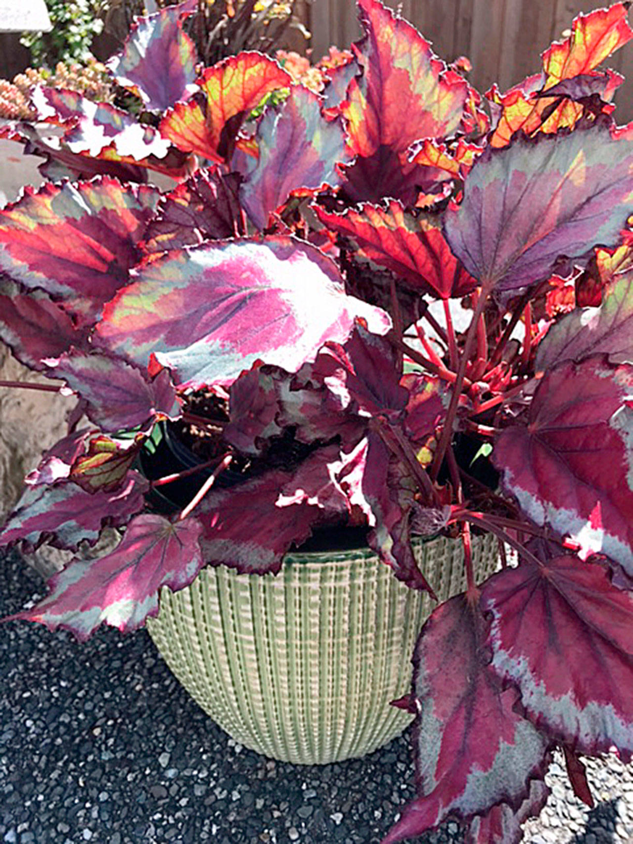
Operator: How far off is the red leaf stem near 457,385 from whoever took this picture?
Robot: 855 mm
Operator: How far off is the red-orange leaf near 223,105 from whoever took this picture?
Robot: 939 mm
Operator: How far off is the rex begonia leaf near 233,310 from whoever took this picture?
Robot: 761 mm
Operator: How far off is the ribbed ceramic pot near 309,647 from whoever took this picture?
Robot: 983 mm
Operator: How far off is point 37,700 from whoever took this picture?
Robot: 1285 mm
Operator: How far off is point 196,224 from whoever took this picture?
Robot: 907 mm
